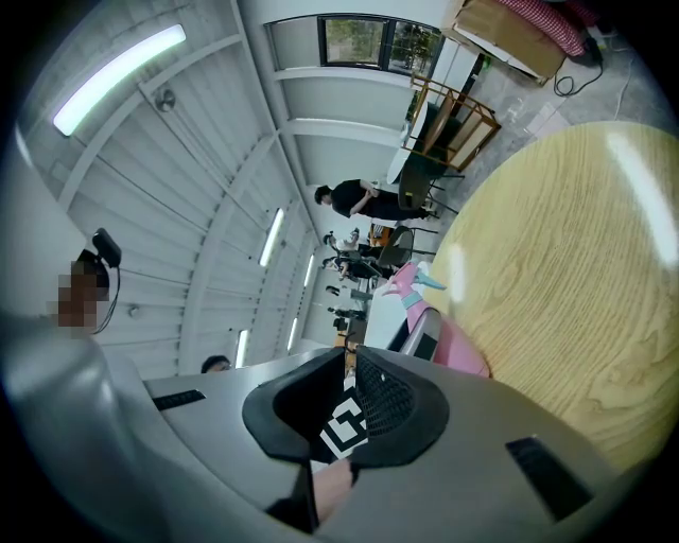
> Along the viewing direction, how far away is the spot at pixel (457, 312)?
About 0.25 m
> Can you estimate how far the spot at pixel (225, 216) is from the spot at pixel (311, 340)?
About 3.23 m
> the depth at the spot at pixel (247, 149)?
About 1.80 m
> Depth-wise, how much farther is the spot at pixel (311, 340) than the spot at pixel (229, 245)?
About 1.66 m
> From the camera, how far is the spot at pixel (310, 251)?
About 3.97 m
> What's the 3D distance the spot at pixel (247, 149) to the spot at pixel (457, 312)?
About 2.89 m
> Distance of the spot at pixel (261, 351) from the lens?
About 3.25 m
